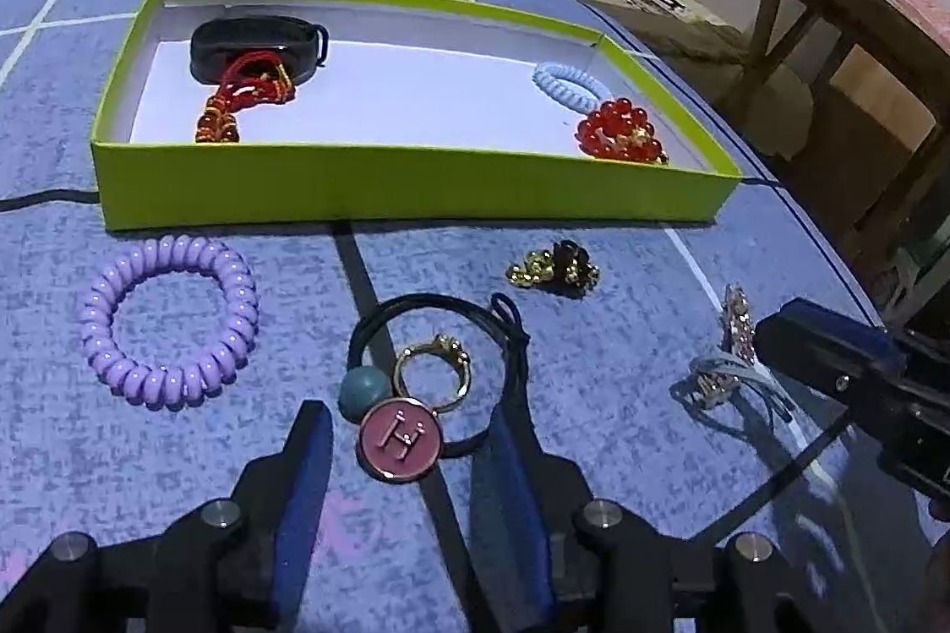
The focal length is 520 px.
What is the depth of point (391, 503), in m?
0.118
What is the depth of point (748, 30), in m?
1.016
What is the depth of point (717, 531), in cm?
12.8
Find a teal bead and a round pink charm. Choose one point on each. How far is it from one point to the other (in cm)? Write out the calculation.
Teal bead: at (366, 386), depth ≈ 12.9 cm
Round pink charm: at (399, 444), depth ≈ 12.2 cm
Difference across the image ≈ 1.5 cm
Depth difference = 12.9 - 12.2 = 0.7 cm
Distance = √(difference across the image² + depth difference²) = √(1.5² + 0.7²) = 1.7 cm
